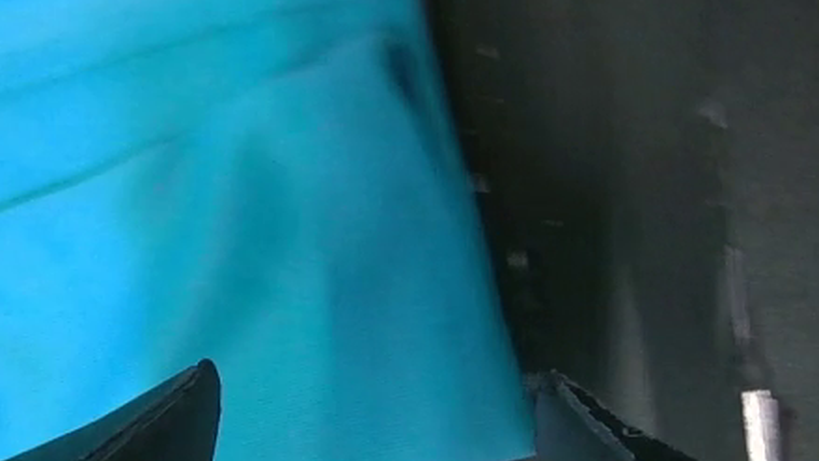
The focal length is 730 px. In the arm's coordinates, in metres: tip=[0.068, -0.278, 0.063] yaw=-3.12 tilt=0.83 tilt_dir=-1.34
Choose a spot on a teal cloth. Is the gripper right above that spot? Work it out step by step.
Teal cloth: at (131, 137)
Spot straight below the gripper: (415, 359)
Gap right in the image ≈ -0.085 m
Gap up in the image ≈ 0.060 m
Image right, in the arm's axes = (cos(yaw), sin(yaw)) = (cos(-3.12), sin(-3.12)) = (-1.000, -0.022)
Image up, in the arm's axes = (-sin(yaw), cos(yaw)) = (0.022, -1.000)
Move = gap right × image right + gap up × image up = -0.085 × (-1.000, -0.022) + 0.060 × (0.022, -1.000) = (0.086, -0.058) m
Goal = tip + move = (0.068, -0.278) + (0.086, -0.058) = (0.154, -0.336) m
Length of the move = √(0.086² + (-0.058)²) = 0.104 m
Lined up (within 0.02 m)? 0.104 ≥ 0.02, so no
